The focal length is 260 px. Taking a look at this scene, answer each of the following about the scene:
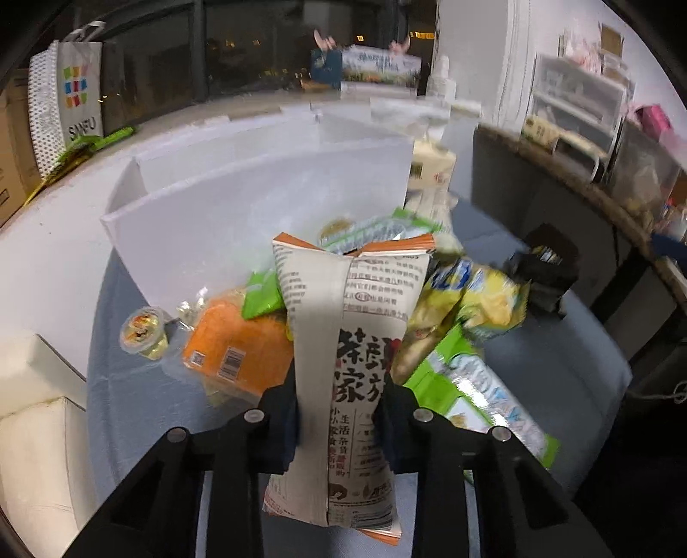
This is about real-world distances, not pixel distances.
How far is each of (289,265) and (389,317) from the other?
5.1 centimetres

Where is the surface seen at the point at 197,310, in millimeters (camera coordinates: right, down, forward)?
(-114, 11, 192)

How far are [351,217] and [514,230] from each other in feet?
3.867

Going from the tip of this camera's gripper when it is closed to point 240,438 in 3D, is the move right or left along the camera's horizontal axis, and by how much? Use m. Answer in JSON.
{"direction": "left", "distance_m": 0.028}

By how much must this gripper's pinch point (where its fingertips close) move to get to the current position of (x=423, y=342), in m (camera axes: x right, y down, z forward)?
(0.060, -0.003, 0.048)

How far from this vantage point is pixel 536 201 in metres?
0.938

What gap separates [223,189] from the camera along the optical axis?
0.533ft

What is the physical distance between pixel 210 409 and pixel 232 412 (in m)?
0.018

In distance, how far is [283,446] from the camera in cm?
6.7

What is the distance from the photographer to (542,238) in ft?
3.167

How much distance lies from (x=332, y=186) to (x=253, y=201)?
0.071 metres

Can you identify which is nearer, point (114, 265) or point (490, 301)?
point (490, 301)

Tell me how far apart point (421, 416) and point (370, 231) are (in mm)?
138

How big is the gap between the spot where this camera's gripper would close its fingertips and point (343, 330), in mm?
41

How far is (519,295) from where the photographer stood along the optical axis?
19.2 centimetres

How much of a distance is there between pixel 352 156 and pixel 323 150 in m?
0.030

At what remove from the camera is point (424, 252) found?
0.392ft

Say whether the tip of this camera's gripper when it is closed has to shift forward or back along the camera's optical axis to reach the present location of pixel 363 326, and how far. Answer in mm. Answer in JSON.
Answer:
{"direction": "back", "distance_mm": 33}

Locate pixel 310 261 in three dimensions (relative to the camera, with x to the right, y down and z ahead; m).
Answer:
(-0.012, -0.016, 0.116)

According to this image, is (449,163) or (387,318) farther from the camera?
(449,163)

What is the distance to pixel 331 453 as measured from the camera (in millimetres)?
86

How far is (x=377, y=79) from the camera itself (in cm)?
59.9

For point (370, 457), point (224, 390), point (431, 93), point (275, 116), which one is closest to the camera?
point (370, 457)

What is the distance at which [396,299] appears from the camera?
0.104 m

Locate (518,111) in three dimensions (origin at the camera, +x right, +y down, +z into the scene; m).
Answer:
(0.529, -0.549, 0.494)

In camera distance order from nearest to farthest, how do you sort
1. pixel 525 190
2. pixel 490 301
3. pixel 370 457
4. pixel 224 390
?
1. pixel 370 457
2. pixel 224 390
3. pixel 490 301
4. pixel 525 190

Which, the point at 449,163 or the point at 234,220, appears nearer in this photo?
the point at 234,220
